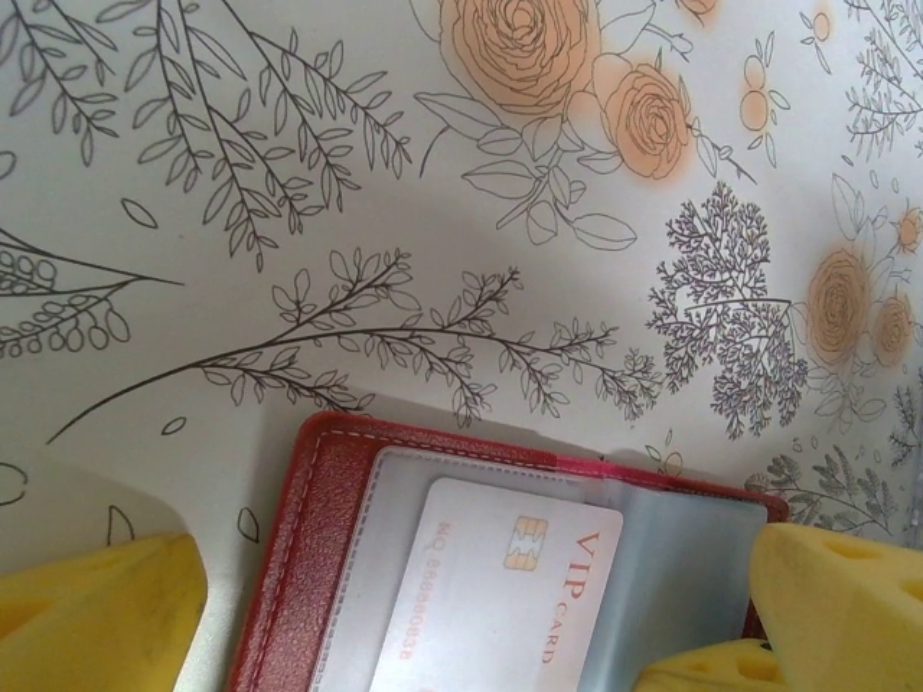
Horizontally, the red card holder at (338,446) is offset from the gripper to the left.
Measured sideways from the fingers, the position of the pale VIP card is 7 millimetres to the right.
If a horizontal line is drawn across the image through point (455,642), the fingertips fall above it.
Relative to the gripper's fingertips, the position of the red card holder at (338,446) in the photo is higher.
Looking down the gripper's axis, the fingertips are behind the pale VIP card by 19 millimetres.
